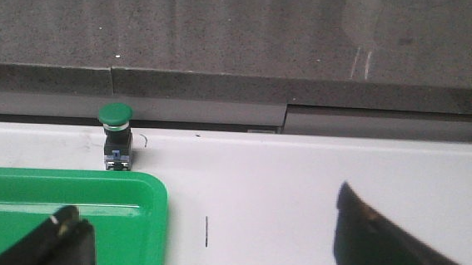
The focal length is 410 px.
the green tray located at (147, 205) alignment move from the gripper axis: left 6.4 centimeters, down 16.7 centimeters
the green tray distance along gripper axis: 27.7 centimeters
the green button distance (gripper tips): 35.4 centimeters
